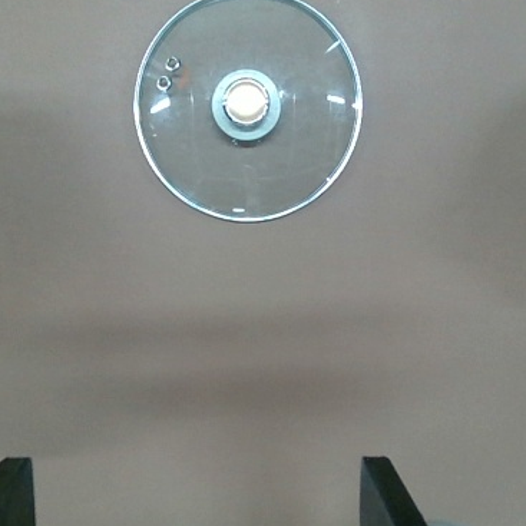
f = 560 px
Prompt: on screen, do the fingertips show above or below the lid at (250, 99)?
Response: In the picture, the fingertips are below the lid at (250, 99).

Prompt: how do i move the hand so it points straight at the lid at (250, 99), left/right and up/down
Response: In its own frame, the gripper should go toward the lid at (250, 99) by 26 millimeters right and 187 millimeters up.

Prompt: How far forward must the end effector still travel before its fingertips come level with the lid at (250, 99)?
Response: Looking down the gripper's axis, the fingertips are behind the lid at (250, 99) by 408 millimeters.

